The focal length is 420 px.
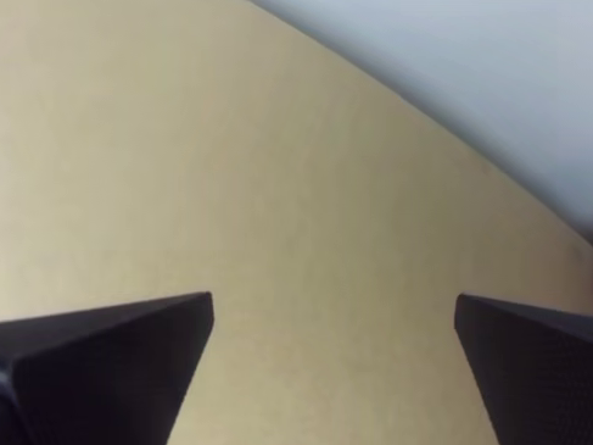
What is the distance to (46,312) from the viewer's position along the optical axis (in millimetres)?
230

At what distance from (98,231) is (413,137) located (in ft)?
1.169

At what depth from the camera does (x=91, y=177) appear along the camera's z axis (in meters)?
0.271

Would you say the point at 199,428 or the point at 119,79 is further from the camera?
the point at 119,79

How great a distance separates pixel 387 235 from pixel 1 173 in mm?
337

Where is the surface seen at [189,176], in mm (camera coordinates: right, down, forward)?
(-82, -34, 310)

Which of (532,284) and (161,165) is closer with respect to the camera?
(161,165)

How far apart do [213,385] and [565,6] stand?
56.7cm

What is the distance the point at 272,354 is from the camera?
0.303 m

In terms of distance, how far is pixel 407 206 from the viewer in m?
0.427

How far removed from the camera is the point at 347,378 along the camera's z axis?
33.0cm

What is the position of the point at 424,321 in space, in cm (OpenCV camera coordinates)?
(12.4, 9.8, 39.1)

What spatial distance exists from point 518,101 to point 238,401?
0.575 m

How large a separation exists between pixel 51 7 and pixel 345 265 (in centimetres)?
34.3

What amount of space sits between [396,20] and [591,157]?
45.6 centimetres

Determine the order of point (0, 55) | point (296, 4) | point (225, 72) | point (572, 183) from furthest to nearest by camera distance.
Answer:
point (572, 183)
point (296, 4)
point (225, 72)
point (0, 55)

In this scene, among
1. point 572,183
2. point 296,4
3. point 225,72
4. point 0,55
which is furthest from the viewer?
point 572,183

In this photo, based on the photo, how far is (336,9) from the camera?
0.504 meters

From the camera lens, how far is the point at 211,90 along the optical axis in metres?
0.342

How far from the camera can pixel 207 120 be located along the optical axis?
33.3cm

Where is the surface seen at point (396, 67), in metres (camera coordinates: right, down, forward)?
(0.144, -0.226, 0.572)

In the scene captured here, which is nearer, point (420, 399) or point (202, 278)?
point (202, 278)

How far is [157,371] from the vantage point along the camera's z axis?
0.082 m
